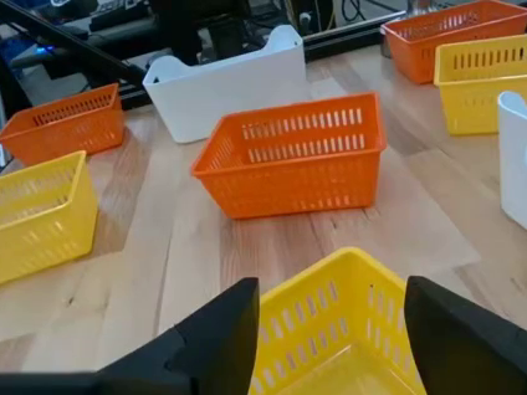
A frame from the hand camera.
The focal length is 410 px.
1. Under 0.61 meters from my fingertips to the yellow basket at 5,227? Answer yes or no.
Yes.
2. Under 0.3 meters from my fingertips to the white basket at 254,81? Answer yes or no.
No.
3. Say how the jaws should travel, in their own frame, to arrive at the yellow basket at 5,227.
Left by 0.238 meters, down by 0.055 meters, forward by 0.199 meters.
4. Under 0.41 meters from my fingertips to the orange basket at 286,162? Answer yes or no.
Yes.
